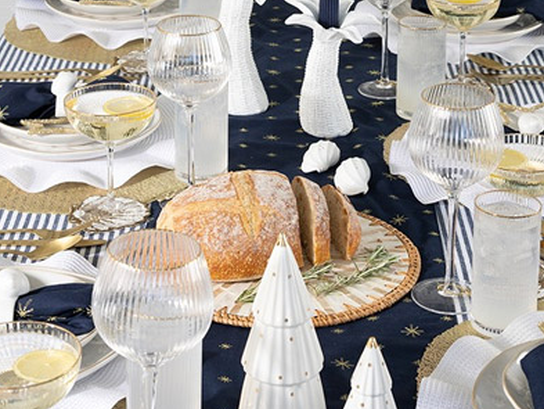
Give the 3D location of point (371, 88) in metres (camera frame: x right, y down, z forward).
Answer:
(0.16, -0.18, 2.05)

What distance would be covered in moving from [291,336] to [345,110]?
764 millimetres

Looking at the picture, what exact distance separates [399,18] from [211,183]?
0.67 meters

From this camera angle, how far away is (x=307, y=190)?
144 cm

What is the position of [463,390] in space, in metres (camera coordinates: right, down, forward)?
(0.18, 0.17, 1.20)

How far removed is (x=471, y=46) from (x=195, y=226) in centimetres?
94

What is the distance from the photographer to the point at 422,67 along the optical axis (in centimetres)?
188

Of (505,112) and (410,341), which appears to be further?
(505,112)

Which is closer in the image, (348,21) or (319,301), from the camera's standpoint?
(319,301)

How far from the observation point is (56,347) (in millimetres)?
1070

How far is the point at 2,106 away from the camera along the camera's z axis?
1792 mm

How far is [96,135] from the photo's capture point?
156 cm

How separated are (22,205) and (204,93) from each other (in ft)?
0.90

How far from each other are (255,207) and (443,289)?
0.73ft

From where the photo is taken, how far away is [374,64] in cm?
219

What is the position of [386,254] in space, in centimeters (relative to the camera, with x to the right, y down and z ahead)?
(13, 6, 149)

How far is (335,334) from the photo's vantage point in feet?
4.38

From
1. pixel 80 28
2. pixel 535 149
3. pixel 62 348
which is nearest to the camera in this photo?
pixel 62 348

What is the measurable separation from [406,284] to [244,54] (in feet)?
1.94

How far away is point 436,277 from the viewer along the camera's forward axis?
4.78ft

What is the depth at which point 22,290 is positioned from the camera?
1312 millimetres

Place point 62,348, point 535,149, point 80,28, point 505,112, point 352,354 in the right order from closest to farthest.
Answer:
point 62,348 < point 352,354 < point 535,149 < point 505,112 < point 80,28

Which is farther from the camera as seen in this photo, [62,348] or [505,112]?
[505,112]
